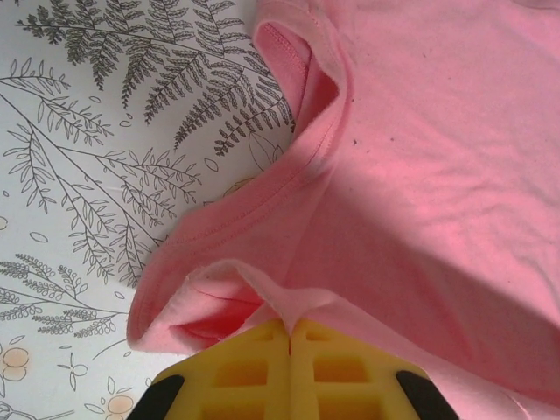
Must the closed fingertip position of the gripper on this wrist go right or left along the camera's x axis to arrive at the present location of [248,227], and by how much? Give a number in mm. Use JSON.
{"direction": "left", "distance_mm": 21}

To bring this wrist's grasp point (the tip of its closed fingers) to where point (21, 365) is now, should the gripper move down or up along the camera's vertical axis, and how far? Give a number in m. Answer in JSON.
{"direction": "down", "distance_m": 0.043}

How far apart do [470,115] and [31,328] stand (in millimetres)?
294

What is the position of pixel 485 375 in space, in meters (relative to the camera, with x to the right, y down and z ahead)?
(0.163, 0.133, 0.271)

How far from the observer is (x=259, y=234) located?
0.192 metres

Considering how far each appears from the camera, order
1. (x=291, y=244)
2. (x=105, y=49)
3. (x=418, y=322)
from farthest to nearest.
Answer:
(x=418, y=322)
(x=291, y=244)
(x=105, y=49)

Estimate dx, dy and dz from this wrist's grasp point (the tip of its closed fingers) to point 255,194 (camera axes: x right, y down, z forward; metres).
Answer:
(-0.017, -0.043, 0.094)

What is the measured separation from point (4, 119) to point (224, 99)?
0.100m

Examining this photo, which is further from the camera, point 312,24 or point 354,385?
point 312,24

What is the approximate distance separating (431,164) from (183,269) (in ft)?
0.570

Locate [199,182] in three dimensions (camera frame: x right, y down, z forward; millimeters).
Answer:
(-45, -15, 183)

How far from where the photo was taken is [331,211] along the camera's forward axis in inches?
8.34

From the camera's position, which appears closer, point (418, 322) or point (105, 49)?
point (105, 49)

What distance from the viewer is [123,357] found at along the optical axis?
0.183 meters

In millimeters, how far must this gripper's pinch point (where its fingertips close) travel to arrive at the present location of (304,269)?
116

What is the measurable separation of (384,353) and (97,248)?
153mm

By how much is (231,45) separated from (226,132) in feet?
0.148

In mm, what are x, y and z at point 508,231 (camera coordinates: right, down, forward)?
(176, 16, 263)

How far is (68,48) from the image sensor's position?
15.5 centimetres

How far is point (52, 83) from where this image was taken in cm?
15.5

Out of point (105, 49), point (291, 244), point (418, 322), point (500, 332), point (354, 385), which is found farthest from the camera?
point (500, 332)

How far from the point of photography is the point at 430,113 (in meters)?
0.226

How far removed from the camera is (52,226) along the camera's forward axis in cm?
16.4

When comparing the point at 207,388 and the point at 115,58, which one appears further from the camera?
the point at 115,58

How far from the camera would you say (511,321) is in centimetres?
27.6

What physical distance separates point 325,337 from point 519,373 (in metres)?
0.301

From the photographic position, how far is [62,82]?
0.514 ft
